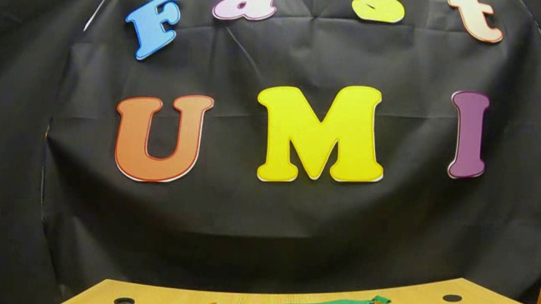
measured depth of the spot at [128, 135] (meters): 0.718
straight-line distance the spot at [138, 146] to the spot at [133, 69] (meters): 0.296
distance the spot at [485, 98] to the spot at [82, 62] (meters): 1.376
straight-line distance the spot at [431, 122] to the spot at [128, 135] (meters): 0.873
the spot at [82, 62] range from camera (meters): 0.757
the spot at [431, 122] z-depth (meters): 0.652
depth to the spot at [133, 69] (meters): 0.753
